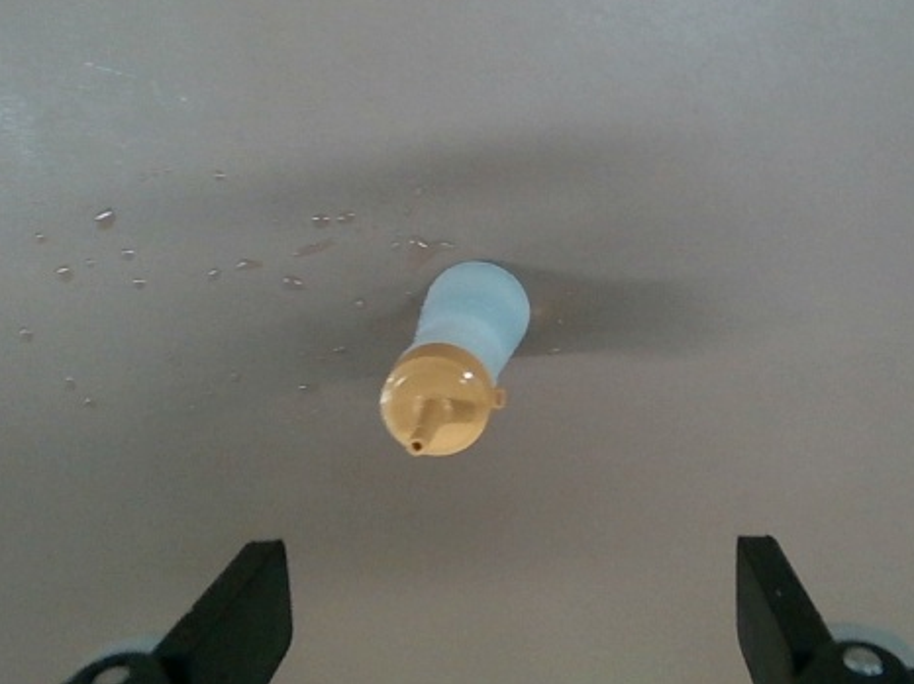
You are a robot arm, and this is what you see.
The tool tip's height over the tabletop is 35.4 cm.
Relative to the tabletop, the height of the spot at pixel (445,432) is 16.5 cm.
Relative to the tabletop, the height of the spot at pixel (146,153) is 0.0 cm.
